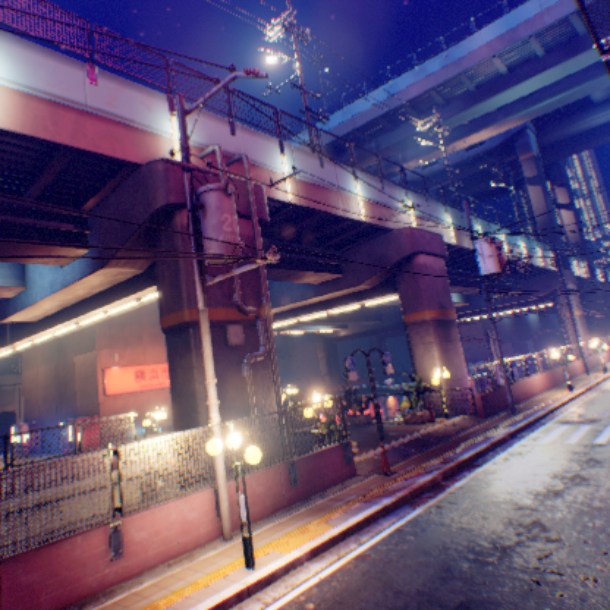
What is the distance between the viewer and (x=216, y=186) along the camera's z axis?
31.7ft

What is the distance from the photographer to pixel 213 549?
9239 mm

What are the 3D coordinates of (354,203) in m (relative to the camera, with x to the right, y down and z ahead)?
(2.16, -4.68, 21.10)

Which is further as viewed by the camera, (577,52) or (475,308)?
(475,308)

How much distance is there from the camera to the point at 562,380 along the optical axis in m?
31.9

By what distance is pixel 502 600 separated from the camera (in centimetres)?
666

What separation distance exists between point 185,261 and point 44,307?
9.35 metres

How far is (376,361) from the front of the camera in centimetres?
7787

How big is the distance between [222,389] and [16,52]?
31.8ft

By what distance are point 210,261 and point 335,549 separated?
6.09 meters

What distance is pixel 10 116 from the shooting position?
10.1 m

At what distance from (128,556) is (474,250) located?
1831 cm

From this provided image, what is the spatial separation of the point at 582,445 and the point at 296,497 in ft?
29.8

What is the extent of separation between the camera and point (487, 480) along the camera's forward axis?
1244cm

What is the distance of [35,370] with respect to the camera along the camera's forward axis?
33425 mm

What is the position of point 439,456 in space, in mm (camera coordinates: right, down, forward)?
(3992, 4510, 14787)

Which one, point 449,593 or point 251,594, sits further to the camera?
point 251,594

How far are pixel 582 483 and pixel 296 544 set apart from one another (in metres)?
6.78

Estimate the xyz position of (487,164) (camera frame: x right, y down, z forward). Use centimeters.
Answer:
(2090, -1641, 5474)

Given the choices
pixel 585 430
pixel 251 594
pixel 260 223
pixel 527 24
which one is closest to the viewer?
pixel 251 594

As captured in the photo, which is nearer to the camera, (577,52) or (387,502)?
(387,502)

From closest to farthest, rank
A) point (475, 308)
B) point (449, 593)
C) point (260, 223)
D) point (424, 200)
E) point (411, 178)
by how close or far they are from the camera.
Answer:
1. point (449, 593)
2. point (260, 223)
3. point (424, 200)
4. point (475, 308)
5. point (411, 178)

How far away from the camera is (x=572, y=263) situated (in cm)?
5594
